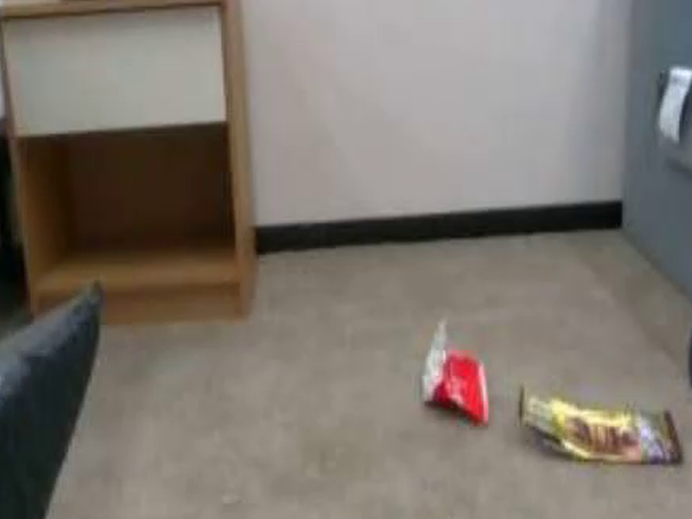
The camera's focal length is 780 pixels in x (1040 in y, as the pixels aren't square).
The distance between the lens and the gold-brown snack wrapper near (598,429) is 103.5 cm.
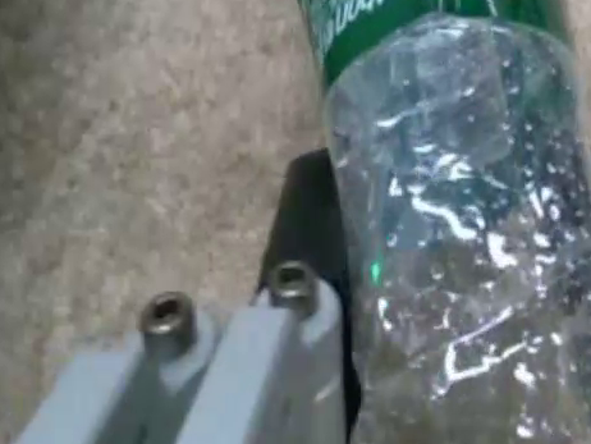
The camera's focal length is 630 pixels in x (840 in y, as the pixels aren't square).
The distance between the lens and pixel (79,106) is 18.1 cm.
